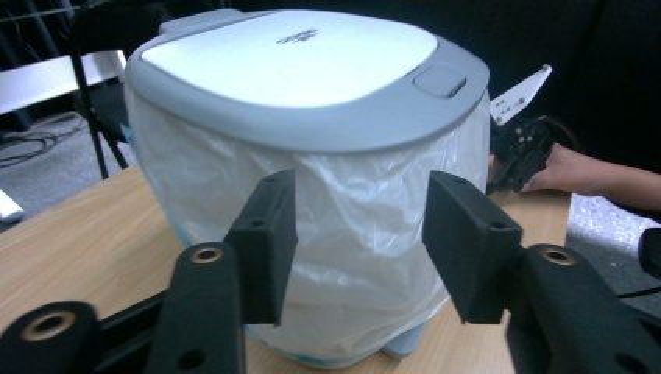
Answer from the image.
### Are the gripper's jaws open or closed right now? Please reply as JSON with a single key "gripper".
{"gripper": "open"}

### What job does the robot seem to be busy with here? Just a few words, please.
Handling a lidded bin with a bag

### Which is further into the scene, point (343, 49) or point (549, 186)? Tell me briefly.
I think point (549, 186).

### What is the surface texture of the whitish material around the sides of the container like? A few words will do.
Wrinkled, shiny and translucent

### I want to know how far the plastic bag seen at (367, 234) is from the camera. Use a full sentence.
The camera is 15.4 centimeters from the plastic bag seen at (367, 234).

